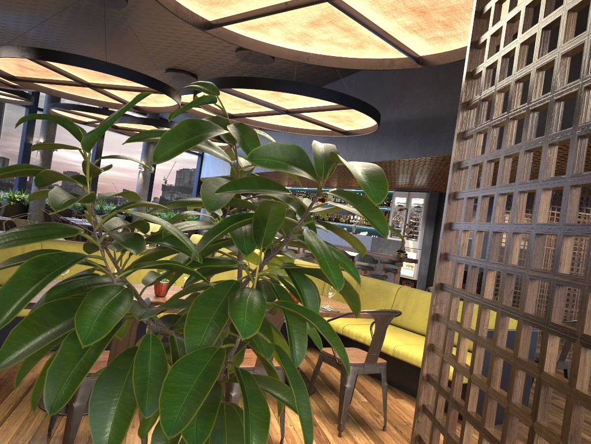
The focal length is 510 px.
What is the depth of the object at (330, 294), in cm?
442.0
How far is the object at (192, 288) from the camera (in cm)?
422.4
